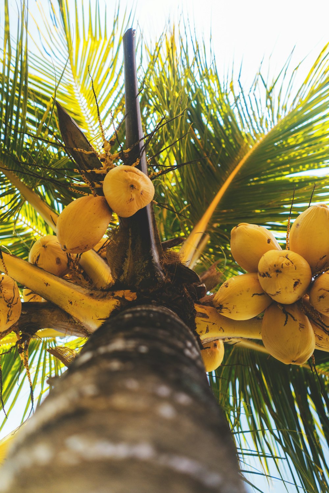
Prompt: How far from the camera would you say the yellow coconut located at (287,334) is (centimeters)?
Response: 140.5 cm

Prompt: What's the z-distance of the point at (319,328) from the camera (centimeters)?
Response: 152.2 cm

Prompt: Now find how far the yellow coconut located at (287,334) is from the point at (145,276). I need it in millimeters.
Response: 483 mm

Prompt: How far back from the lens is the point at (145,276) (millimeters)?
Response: 1448 mm

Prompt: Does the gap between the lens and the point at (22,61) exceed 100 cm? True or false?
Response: true

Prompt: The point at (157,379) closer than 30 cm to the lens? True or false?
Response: false

